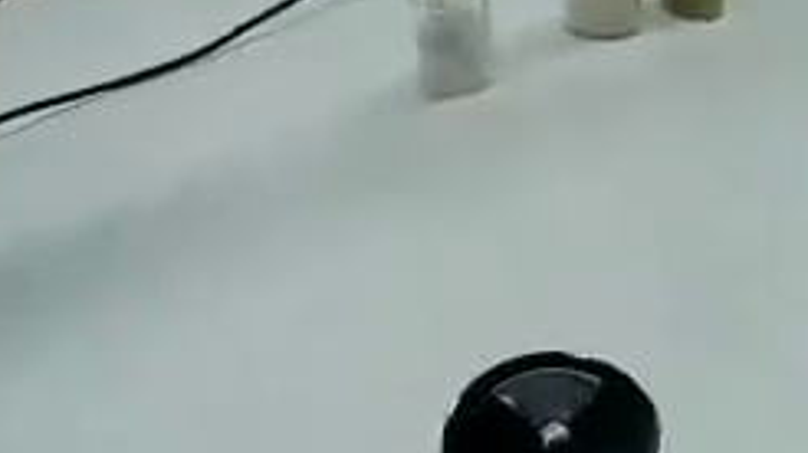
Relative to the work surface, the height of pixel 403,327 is 0.0 cm.
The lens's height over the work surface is 19.9 cm.
